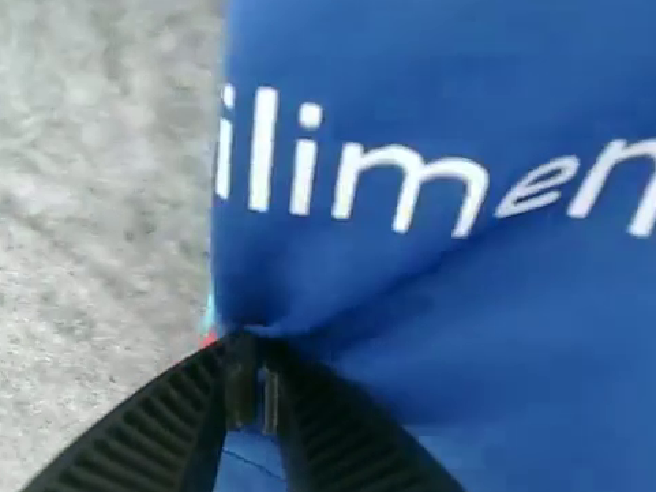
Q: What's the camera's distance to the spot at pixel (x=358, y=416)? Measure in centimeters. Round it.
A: approximately 11 centimeters
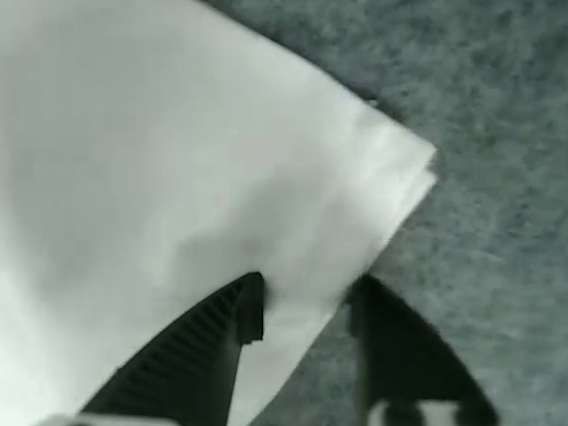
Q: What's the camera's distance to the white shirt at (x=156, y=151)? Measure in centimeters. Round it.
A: approximately 11 centimeters
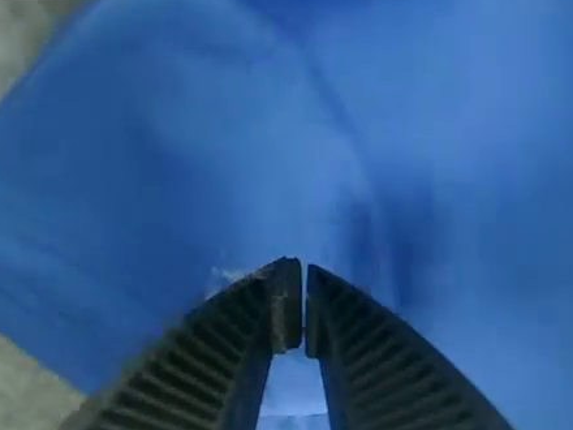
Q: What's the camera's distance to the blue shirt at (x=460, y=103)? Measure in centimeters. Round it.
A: approximately 14 centimeters
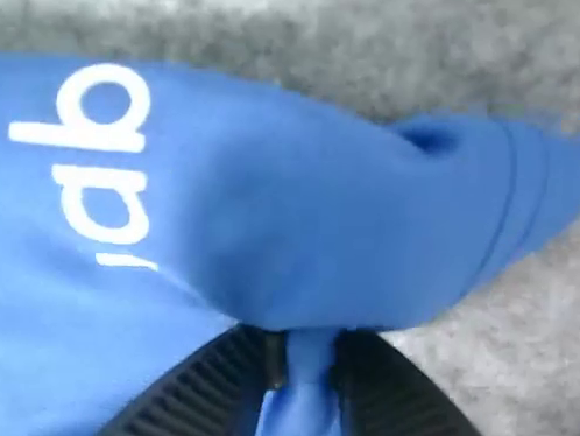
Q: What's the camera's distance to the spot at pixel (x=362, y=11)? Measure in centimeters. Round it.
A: approximately 8 centimeters
